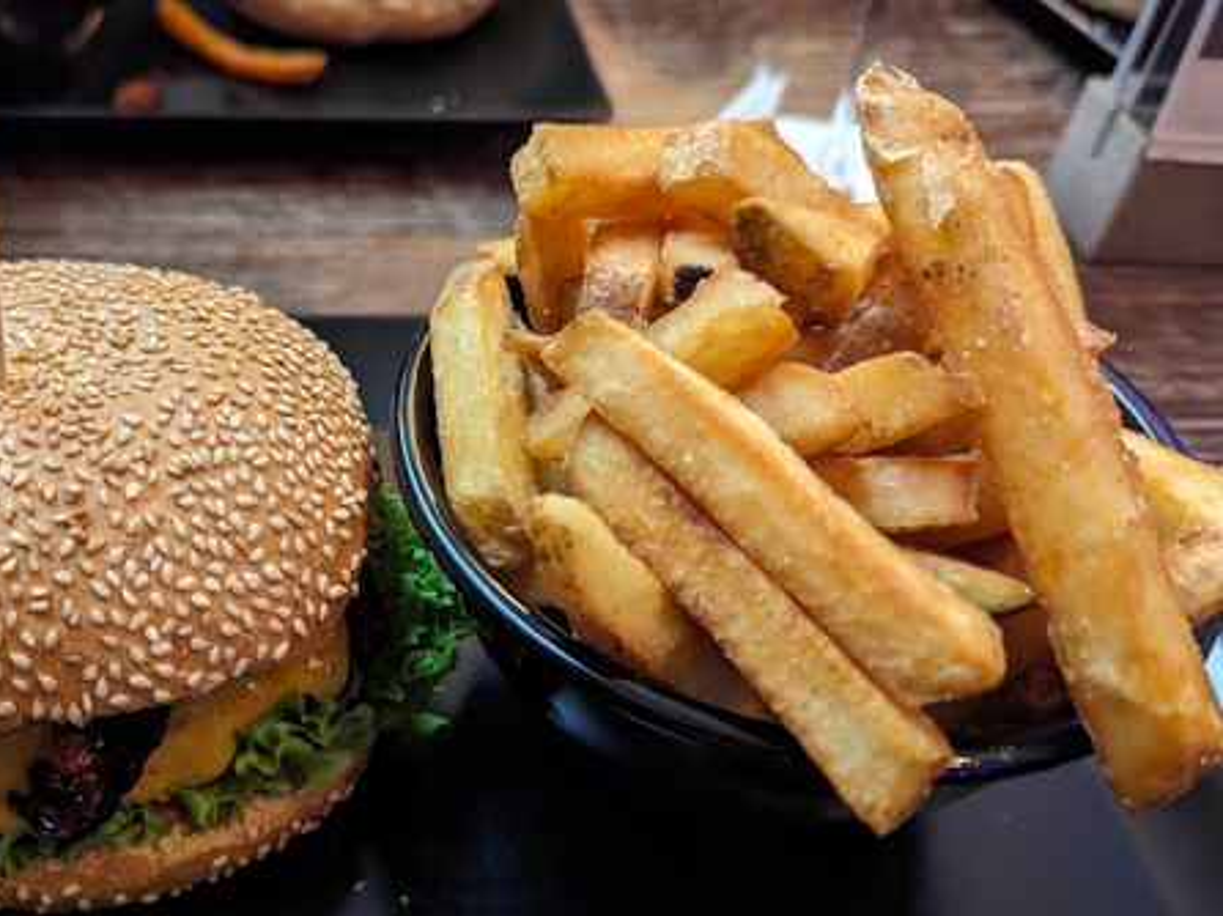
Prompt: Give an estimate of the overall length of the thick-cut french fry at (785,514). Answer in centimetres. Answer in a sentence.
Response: Taking its longest dimension, the thick-cut french fry at (785,514) measures about 7.7 centimetres.

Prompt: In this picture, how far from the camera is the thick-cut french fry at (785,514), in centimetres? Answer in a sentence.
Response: From the lens, the thick-cut french fry at (785,514) is about 30.8 centimetres away.

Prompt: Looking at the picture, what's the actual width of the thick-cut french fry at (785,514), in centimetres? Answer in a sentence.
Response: The physical width of the thick-cut french fry at (785,514) comes out to 1.4 centimetres.

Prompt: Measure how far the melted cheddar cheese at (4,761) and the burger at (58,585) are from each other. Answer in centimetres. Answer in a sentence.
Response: The Euclidean distance from the melted cheddar cheese at (4,761) to the burger at (58,585) measures 3.3 centimetres.

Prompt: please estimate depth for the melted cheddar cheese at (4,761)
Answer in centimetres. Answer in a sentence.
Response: From the lens, the melted cheddar cheese at (4,761) is about 35.9 centimetres away.

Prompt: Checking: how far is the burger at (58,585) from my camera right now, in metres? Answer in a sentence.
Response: The z-distance from the camera to the burger at (58,585) is 0.348 metres.

